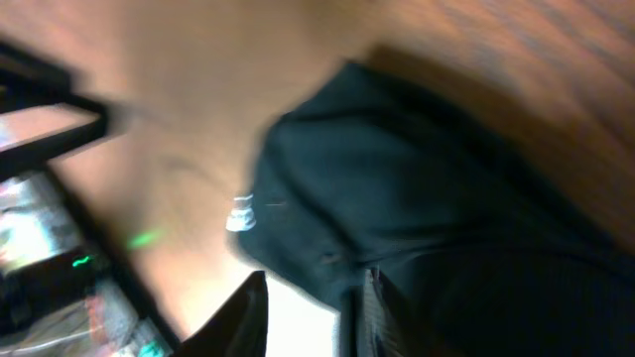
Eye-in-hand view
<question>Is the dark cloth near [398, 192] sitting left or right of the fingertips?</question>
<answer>Right.</answer>
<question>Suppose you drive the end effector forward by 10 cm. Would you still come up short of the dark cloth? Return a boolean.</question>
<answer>False</answer>
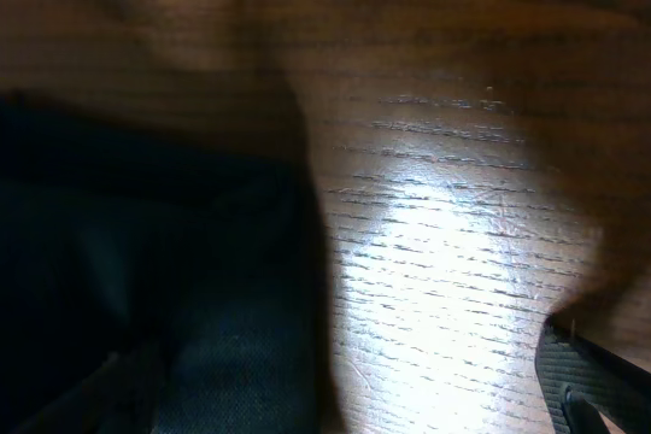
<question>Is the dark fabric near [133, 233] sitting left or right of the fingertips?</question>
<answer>Left.</answer>
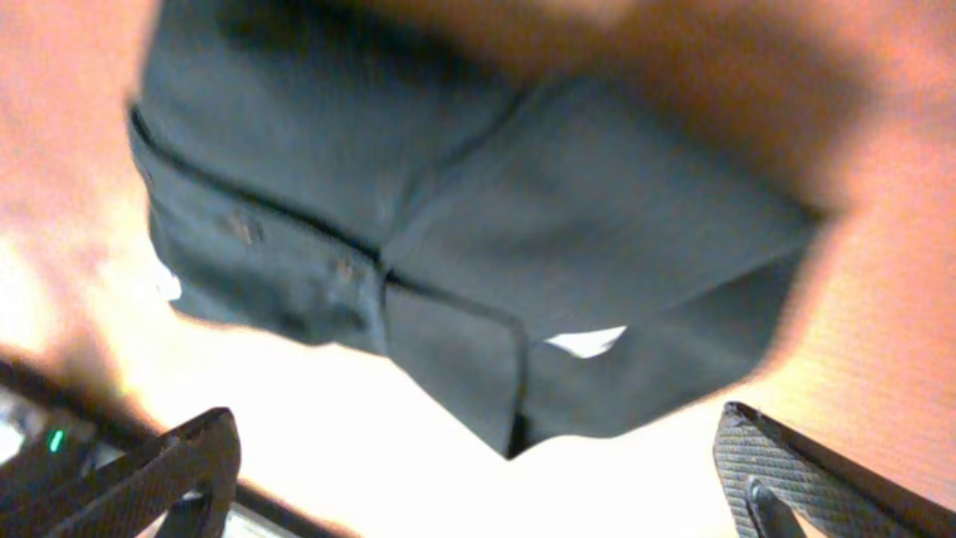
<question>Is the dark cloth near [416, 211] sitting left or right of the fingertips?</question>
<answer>Left.</answer>
